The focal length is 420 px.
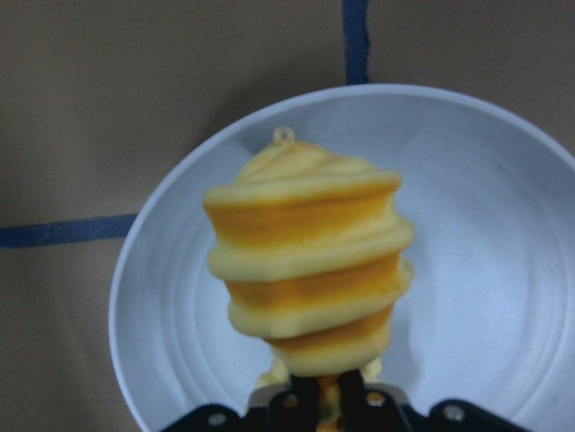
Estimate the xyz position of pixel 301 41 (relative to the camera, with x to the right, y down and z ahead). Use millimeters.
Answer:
(4, -64, 155)

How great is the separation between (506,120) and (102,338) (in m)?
0.195

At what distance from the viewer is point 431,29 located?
0.152m

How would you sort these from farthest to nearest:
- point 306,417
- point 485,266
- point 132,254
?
point 485,266
point 132,254
point 306,417

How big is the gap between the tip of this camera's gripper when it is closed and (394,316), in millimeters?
46

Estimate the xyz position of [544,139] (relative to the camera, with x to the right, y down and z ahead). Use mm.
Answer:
(89, -26, 145)

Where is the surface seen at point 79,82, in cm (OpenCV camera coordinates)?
(-8.1, -5.2, 16.2)

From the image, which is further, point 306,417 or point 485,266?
point 485,266

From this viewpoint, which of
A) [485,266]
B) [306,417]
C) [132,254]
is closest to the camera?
[306,417]

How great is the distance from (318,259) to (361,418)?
0.042 m

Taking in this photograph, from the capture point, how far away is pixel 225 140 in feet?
0.461

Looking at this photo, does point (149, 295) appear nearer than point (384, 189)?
No

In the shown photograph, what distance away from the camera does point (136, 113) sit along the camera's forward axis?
0.165 meters

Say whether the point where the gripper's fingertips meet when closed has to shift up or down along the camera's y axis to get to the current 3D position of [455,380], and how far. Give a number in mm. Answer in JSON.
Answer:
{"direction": "down", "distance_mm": 19}

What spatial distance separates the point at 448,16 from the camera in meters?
0.150

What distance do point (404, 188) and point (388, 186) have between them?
0.053 meters

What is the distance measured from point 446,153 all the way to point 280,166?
3.01 inches

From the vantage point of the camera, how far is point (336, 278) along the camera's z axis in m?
0.110

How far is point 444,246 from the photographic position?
17.5 cm

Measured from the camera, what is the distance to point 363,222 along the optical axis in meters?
0.113

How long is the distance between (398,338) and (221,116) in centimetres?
12.5

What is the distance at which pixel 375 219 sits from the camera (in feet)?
0.377

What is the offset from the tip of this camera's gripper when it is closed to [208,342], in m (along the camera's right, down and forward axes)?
(-0.048, 0.000, 0.030)

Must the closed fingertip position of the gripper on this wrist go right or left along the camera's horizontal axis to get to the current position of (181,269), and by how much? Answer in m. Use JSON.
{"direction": "left", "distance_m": 0.056}

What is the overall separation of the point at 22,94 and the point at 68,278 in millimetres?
80

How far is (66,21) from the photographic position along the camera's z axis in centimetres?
15.5
